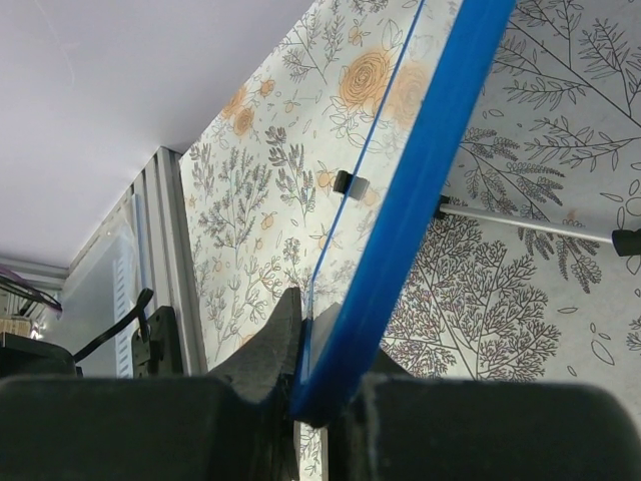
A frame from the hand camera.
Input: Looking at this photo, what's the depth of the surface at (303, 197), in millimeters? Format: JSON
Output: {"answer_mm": 323}
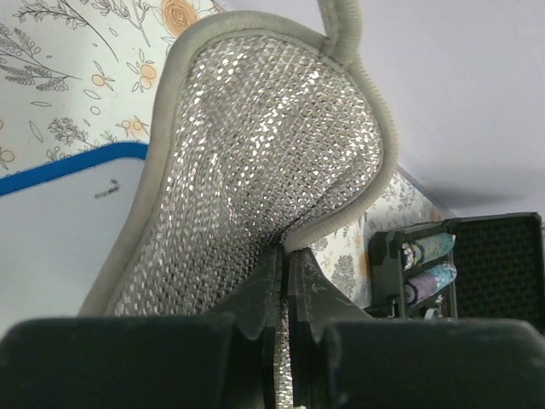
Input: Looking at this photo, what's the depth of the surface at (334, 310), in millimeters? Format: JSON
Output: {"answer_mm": 80}
